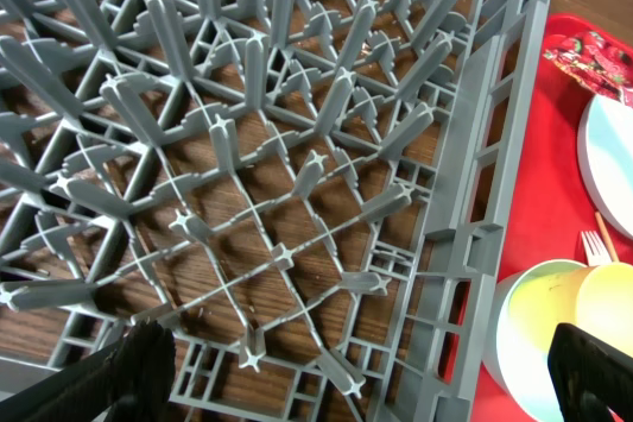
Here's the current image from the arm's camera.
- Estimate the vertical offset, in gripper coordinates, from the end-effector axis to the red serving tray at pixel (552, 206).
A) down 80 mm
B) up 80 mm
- A) down 80 mm
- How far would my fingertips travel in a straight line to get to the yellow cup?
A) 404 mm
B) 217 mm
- B) 217 mm
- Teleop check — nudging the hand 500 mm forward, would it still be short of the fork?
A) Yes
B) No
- B) No
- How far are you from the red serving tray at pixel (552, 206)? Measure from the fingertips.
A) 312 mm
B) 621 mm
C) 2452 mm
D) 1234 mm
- A) 312 mm
